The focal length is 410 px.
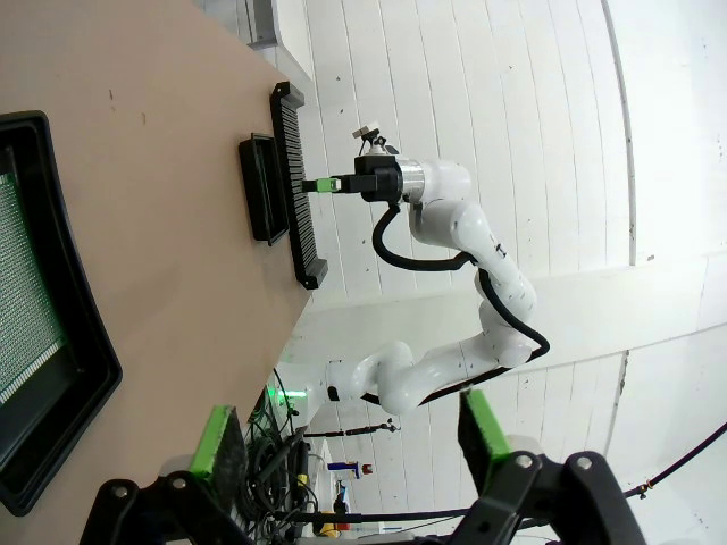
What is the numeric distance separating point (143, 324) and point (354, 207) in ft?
5.987

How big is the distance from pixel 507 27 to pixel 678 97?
119.1 cm

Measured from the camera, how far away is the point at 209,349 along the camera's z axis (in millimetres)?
459

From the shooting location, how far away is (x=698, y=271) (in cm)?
201.8

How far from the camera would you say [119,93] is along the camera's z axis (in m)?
0.303

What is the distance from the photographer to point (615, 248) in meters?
2.035

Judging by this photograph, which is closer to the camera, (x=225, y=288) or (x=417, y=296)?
(x=225, y=288)

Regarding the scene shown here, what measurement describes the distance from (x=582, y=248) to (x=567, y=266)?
13.5cm

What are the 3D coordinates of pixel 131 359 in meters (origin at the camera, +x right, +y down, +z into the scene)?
(-0.194, 0.069, 0.304)

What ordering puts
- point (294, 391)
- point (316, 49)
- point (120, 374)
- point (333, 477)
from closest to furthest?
point (120, 374) → point (294, 391) → point (333, 477) → point (316, 49)

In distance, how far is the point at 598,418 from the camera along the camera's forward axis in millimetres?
2299

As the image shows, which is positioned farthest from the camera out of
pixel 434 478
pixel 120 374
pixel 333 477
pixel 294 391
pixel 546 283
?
pixel 434 478

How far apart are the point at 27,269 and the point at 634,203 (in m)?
2.550

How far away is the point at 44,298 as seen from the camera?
0.212 metres

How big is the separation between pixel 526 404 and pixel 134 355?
2.398 m

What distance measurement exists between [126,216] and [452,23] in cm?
213.7

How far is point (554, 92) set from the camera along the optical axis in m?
1.908

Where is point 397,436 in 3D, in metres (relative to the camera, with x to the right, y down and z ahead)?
(0.225, 1.016, 2.481)

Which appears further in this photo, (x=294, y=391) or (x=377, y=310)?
(x=377, y=310)

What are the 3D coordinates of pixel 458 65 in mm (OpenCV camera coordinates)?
(507, -1113, 1918)

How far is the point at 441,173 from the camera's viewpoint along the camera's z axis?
76.6 centimetres

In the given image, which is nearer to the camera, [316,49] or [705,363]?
[316,49]

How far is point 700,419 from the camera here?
91.46 inches
